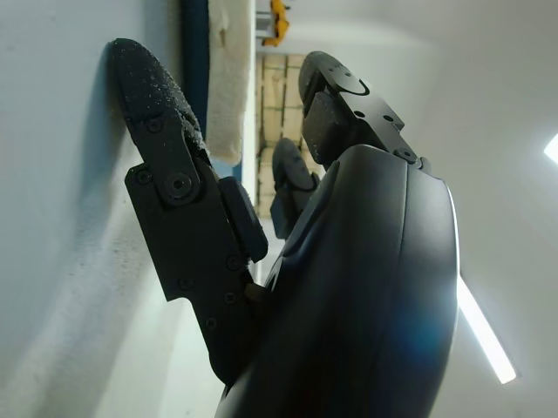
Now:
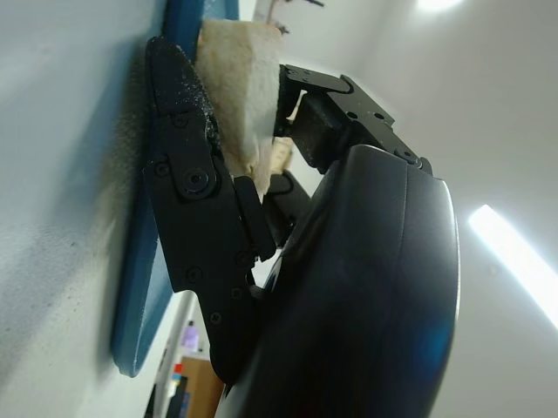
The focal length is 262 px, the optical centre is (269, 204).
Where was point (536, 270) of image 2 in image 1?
out of view
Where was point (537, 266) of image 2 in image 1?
out of view
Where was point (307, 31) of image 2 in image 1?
out of view
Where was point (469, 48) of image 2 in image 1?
out of view
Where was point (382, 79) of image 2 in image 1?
[413, 16]
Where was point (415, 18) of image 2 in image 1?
out of view
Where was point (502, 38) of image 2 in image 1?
out of view
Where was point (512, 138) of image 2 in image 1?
out of view
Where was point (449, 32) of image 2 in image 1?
out of view
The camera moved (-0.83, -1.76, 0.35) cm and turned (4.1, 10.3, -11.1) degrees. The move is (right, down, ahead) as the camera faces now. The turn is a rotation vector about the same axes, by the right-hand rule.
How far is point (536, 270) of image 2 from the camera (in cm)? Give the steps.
In image 1: out of view, so can't triangulate
Depth ≈ 176.4 cm
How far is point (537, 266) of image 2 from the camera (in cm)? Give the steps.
In image 1: out of view, so can't triangulate
Depth ≈ 176.5 cm
